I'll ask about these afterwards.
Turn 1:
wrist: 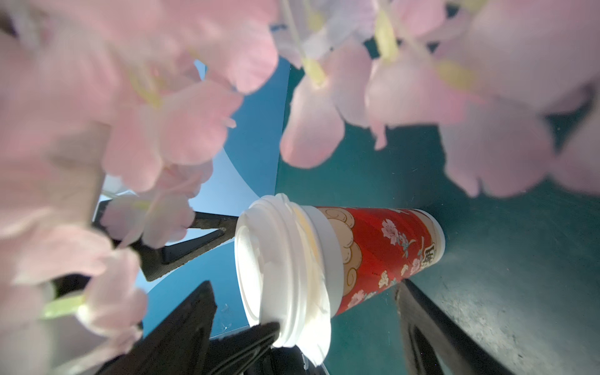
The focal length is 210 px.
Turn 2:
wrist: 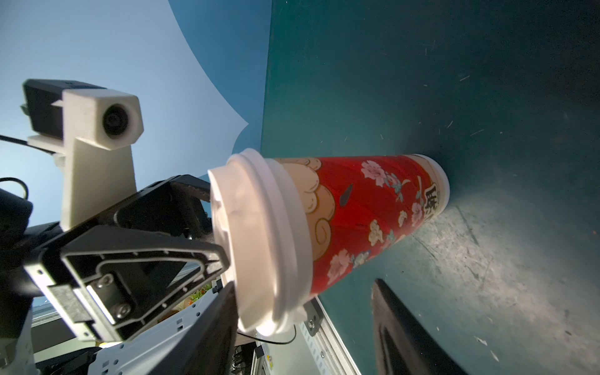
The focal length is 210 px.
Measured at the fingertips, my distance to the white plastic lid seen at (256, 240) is 3.6 cm.
